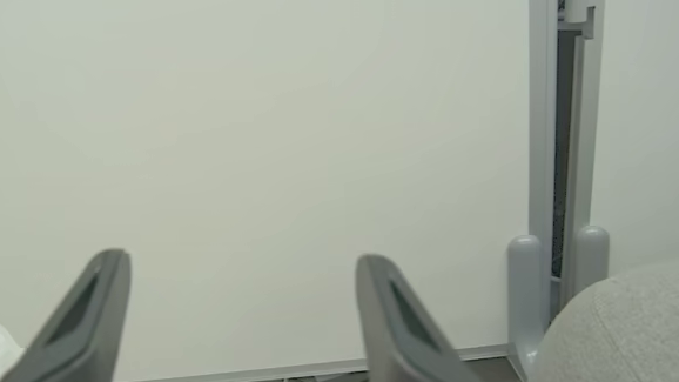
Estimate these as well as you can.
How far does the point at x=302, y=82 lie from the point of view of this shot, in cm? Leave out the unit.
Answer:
67.1
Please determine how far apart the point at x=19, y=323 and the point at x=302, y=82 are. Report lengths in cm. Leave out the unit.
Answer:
52.2
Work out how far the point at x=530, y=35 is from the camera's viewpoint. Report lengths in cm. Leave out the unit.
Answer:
67.3
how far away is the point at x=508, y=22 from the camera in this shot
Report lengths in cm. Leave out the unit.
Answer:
66.7
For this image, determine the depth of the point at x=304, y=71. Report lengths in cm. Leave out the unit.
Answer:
66.8
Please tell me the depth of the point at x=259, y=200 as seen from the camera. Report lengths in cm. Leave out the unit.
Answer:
71.6
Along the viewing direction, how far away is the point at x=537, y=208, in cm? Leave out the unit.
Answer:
74.7
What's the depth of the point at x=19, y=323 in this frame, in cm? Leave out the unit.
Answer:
75.0
